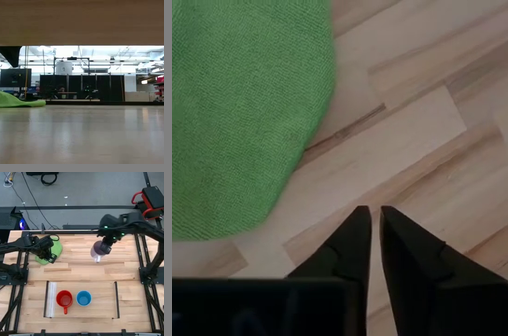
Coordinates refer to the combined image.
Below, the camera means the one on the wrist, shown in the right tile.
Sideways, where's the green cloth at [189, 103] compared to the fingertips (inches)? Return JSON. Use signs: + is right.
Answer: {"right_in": -4.6}
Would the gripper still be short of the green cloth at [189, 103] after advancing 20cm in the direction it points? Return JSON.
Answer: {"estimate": false}
